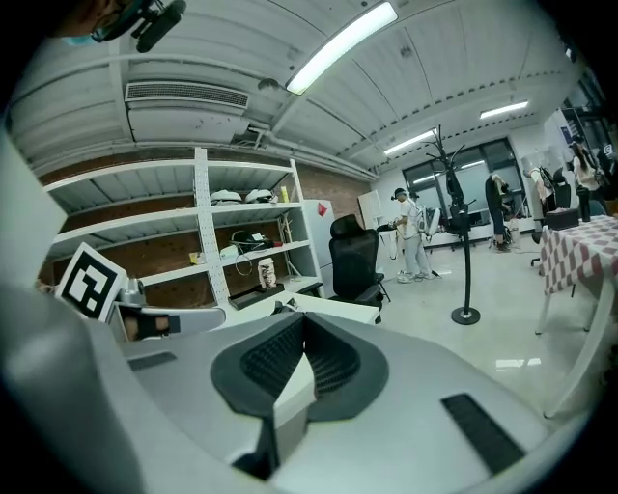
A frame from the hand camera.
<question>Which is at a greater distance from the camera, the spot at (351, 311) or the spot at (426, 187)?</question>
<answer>The spot at (426, 187).</answer>
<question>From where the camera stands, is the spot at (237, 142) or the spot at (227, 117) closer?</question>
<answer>The spot at (227, 117).</answer>
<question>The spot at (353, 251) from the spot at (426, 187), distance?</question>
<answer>4133 mm.</answer>
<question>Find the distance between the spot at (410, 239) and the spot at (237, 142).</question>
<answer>2998 mm.</answer>
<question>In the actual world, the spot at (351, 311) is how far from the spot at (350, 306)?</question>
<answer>36 mm.</answer>
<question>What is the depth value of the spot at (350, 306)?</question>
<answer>487 mm.</answer>
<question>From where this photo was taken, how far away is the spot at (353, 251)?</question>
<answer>1199 mm.</answer>
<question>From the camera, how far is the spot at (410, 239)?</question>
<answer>2044 mm.</answer>
